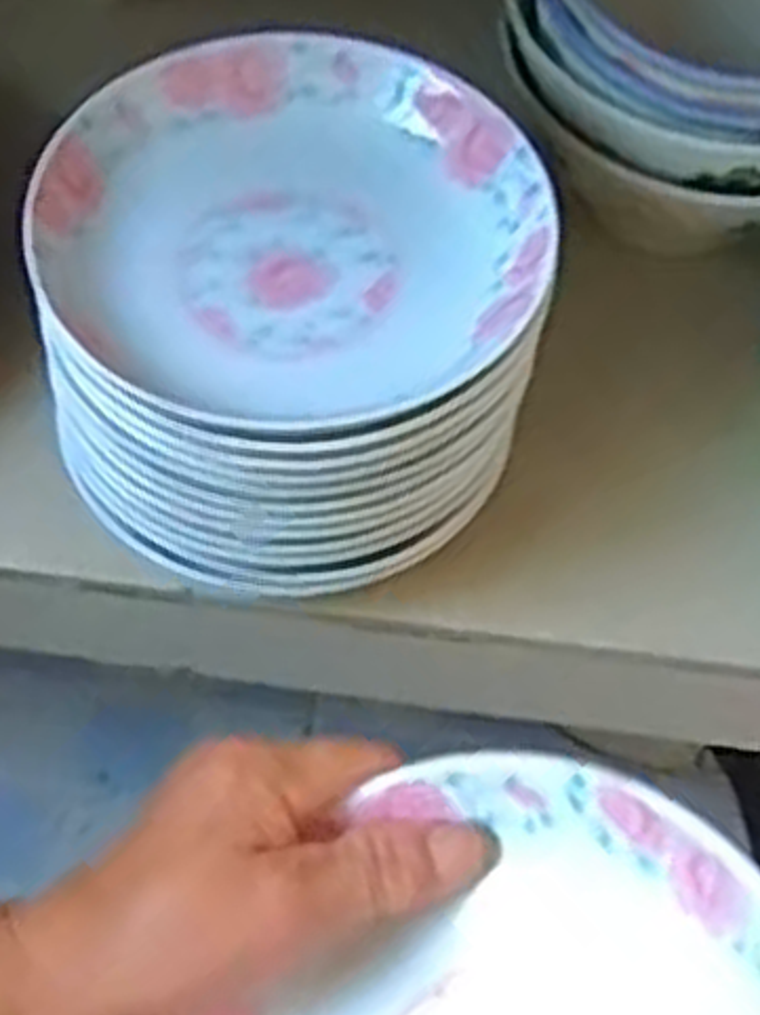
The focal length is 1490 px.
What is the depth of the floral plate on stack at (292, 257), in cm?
51.3
